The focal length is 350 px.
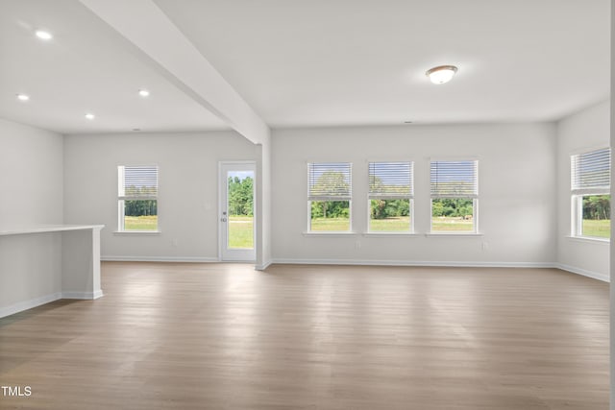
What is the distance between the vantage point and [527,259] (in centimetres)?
694

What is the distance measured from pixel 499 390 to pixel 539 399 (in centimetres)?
22

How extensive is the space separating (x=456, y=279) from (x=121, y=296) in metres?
5.05

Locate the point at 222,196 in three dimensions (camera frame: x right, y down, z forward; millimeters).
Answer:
(-1839, -187, 7562)

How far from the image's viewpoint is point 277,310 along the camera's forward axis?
3.99 meters

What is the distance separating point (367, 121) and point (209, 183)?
141 inches

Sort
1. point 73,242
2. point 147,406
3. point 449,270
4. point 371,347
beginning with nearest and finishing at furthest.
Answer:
point 147,406 < point 371,347 < point 73,242 < point 449,270

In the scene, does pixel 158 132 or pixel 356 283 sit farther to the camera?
pixel 158 132

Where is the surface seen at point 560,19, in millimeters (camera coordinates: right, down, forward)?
(2251, -1649, 3109)

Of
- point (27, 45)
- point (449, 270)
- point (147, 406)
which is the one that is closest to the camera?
point (147, 406)

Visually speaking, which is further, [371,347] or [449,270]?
[449,270]

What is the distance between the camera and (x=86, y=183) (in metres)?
7.82

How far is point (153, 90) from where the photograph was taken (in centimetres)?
493

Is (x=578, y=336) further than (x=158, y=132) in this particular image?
No

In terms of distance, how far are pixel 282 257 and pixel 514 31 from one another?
18.2ft

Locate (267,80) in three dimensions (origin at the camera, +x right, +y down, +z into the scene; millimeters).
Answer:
(-522, -1635, 4578)

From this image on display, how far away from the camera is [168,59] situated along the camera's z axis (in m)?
3.06

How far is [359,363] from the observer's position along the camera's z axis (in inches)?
104

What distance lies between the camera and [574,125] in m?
6.31

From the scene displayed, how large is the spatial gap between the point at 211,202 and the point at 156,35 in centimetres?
496

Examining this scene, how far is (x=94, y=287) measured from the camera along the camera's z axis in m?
4.56

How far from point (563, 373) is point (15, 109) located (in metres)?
8.02

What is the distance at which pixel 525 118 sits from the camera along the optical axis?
6566mm
